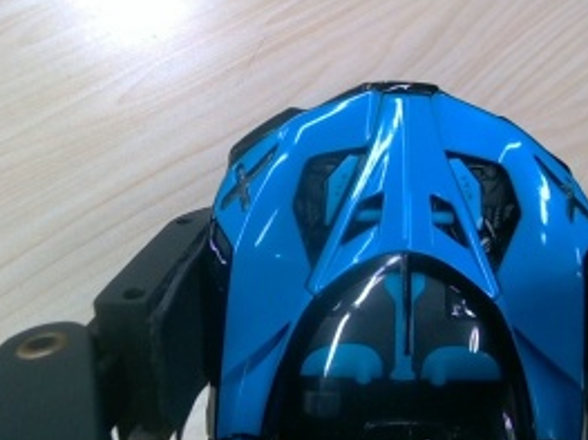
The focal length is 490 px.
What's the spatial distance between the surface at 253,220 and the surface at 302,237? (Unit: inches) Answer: Approx. 0.3 in
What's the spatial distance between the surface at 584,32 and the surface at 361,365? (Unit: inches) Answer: Approx. 13.4 in
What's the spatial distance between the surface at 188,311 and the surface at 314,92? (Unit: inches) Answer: Approx. 8.5 in
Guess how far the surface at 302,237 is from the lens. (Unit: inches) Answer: Approx. 2.9 in
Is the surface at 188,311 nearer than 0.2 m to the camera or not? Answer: Yes
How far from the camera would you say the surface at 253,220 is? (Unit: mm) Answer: Approx. 73 mm
